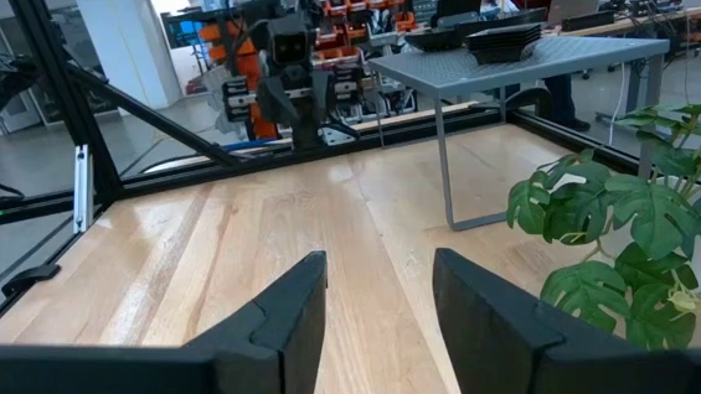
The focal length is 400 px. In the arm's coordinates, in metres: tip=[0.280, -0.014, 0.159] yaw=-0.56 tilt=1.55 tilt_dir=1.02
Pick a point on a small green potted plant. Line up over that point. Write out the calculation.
Small green potted plant: pixel (580, 206)
Where the gripper would land: below the picture
Gap right in the picture ≈ 0.145 m
Gap up in the picture ≈ 0.160 m
Picture right, in the arm's axes = (cos(yaw), sin(yaw)) = (cos(-0.56), sin(-0.56)) = (0.847, -0.531)
Picture up, in the arm's axes = (-sin(yaw), cos(yaw)) = (0.531, 0.847)
Move = gap right × picture right + gap up × picture up = 0.145 × (0.847, -0.531) + 0.160 × (0.531, 0.847) = (0.208, 0.059) m
Goal = tip + move = (0.280, -0.014) + (0.208, 0.059) = (0.488, 0.045) m
Distance to move = √(0.208² + 0.059²) = 0.216 m
Already lined up (within 0.02 m)? 0.216 ≥ 0.02, so no
